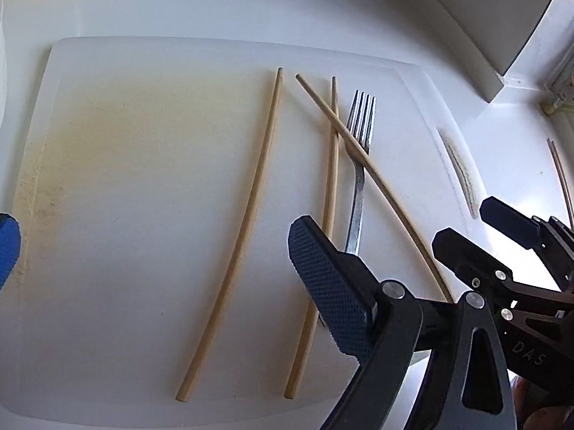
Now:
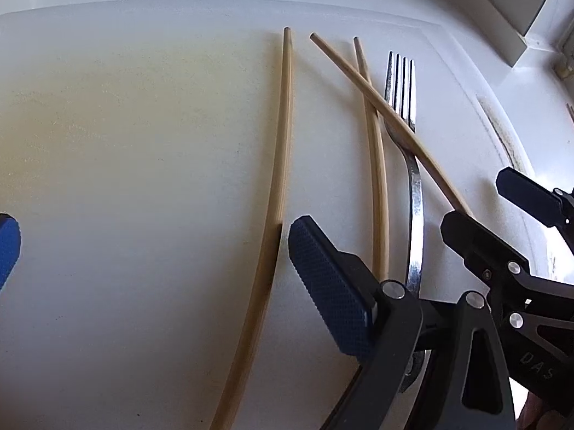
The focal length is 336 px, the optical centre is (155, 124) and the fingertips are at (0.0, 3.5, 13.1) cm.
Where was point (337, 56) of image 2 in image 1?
[314, 93]
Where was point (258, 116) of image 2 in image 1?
[251, 133]
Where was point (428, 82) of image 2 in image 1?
[394, 115]
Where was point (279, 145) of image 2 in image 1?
[261, 159]
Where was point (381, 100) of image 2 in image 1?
[343, 128]
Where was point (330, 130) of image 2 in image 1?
[300, 149]
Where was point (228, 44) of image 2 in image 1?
[235, 77]
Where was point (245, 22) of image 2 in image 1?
[248, 61]
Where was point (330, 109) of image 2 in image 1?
[304, 132]
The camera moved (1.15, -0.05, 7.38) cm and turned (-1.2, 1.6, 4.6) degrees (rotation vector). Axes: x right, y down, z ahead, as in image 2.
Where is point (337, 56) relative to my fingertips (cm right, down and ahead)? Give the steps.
Same point in image 1: (314, 93)
Lens distortion: too large to triangulate
Depth by eye ≈ 15.7 cm
Right of the camera ≈ 9.7 cm
Down from the camera ≈ -3.6 cm
Offset = (right, down, depth) - fingertips = (9.7, -3.6, 15.7) - (0.0, 3.5, 13.1) = (9.7, -7.1, 2.6) cm
Would the fingertips close on that exact spot? no
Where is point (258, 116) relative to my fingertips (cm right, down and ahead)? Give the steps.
Same point in image 1: (251, 133)
Lens distortion: too large to triangulate
Depth by eye ≈ 14.7 cm
Right of the camera ≈ 4.7 cm
Down from the camera ≈ -0.4 cm
Offset = (right, down, depth) - fingertips = (4.7, -0.4, 14.7) - (0.0, 3.5, 13.1) = (4.7, -3.9, 1.6) cm
Would the fingertips close on that exact spot? no
